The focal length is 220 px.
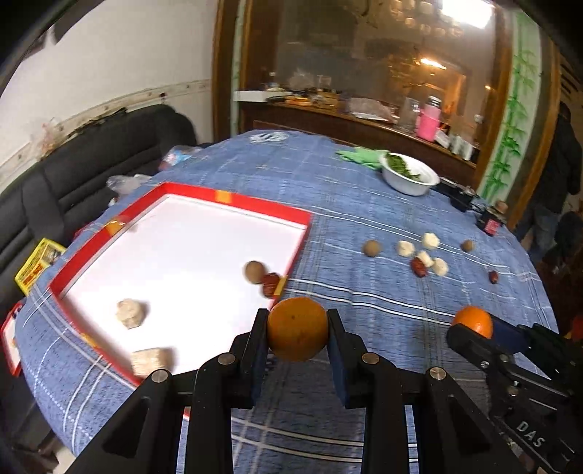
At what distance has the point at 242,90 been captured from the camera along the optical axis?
3.053 feet

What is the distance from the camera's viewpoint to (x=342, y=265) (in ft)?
0.871

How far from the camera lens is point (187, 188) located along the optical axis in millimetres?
321

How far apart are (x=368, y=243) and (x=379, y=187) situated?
0.778ft

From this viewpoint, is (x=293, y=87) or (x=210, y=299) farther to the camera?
(x=293, y=87)

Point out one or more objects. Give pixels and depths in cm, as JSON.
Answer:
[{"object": "white floor", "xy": [194, 267], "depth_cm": 23.5}]

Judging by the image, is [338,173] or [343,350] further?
[338,173]

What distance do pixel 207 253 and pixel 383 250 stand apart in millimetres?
231

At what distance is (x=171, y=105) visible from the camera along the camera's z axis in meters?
1.034

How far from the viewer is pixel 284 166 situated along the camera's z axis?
0.468 meters

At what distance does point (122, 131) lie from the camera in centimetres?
73.9

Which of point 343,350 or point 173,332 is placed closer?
point 343,350

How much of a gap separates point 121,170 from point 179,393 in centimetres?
118.9

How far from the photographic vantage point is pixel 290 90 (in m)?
0.991

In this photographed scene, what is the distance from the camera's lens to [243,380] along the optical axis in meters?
0.072

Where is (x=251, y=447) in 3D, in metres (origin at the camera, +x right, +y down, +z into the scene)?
(-0.030, 0.139, 0.120)

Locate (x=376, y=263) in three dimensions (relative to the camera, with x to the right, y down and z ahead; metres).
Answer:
(0.107, 0.005, 0.274)

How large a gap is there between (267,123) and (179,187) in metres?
0.877
